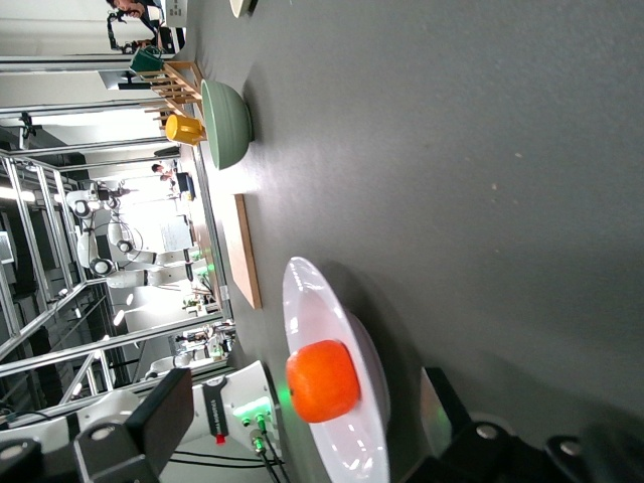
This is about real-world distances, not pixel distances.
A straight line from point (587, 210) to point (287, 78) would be 322 mm long.
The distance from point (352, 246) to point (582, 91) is 205 mm.
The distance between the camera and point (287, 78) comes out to 383 mm.
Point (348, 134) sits 282 mm from the camera.
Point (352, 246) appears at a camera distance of 311 mm.
